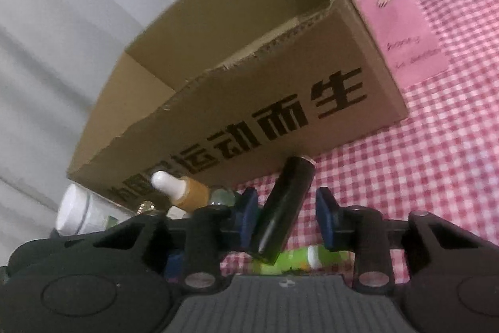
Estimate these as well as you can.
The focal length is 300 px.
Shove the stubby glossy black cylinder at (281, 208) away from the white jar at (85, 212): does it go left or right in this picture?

Right.

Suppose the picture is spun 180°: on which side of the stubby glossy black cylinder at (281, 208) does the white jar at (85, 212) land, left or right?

Right.

